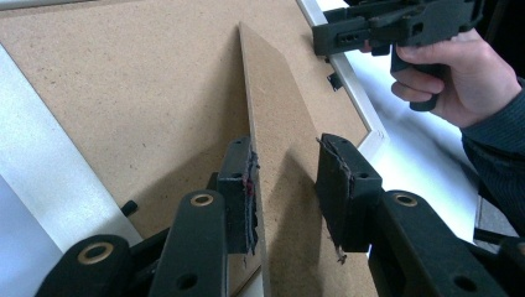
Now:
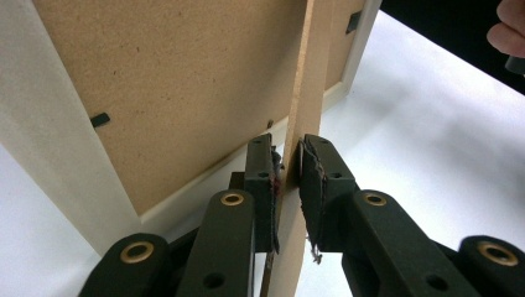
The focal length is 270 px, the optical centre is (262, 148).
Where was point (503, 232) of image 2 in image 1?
[408, 181]
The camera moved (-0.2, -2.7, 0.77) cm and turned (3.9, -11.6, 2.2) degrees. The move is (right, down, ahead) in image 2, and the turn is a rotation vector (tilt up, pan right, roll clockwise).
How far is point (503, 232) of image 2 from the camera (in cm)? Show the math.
Match in image 1: (408, 181)
Lens distortion: small
Corrected for the turn = (408, 181) rotated by (-3.9, 11.6, -2.2) degrees = (493, 199)
Disparity in y = 199 - 232 = -33 px
Pixels from centre = 199 - 148 = 51 px
Depth = (focal length * move down - pixels from centre * move ahead) / disparity = (270 * (-2.7) - 51 * 0.77) / (-33) = (-729 - 39.27) / (-33) = -768.27 / (-33) = 23.3 cm
